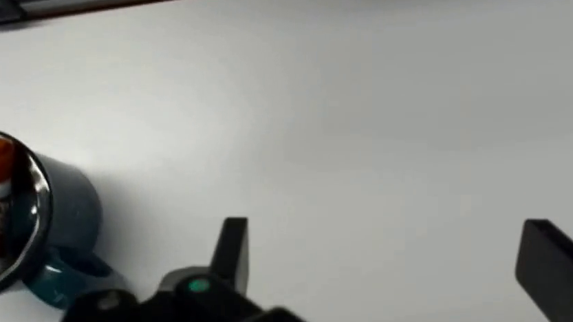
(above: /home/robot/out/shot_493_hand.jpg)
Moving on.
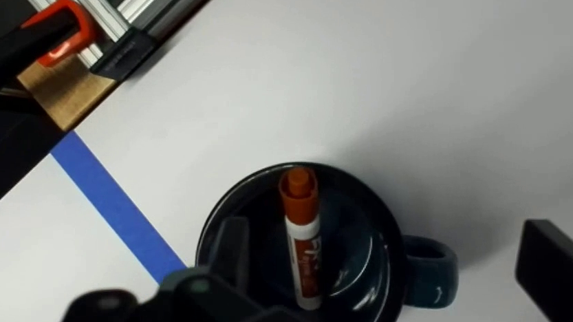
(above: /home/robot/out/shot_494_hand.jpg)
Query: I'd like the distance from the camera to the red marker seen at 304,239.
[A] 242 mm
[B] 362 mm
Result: A
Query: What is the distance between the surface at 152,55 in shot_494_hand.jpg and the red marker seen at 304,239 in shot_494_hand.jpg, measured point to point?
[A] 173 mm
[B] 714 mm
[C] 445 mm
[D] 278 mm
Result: A
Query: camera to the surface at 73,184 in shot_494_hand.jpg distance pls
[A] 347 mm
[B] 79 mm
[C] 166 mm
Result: A
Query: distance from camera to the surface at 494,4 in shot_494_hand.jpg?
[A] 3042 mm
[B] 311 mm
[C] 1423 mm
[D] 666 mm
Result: B
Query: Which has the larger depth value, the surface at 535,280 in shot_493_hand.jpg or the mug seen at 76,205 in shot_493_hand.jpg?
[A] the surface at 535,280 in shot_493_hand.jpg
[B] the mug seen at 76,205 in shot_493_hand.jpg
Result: B
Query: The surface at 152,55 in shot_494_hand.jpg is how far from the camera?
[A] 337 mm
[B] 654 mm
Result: A
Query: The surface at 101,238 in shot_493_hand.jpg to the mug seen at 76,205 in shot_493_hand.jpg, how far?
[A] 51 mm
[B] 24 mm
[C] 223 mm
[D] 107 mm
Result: A
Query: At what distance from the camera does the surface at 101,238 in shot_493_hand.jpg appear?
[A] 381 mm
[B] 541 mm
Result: A
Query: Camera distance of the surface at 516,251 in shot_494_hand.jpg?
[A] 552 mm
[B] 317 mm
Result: B
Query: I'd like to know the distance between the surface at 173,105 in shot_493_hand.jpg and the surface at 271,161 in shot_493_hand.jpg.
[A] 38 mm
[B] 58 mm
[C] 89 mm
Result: C
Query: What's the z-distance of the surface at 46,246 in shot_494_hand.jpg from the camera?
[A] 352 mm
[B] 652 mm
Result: A
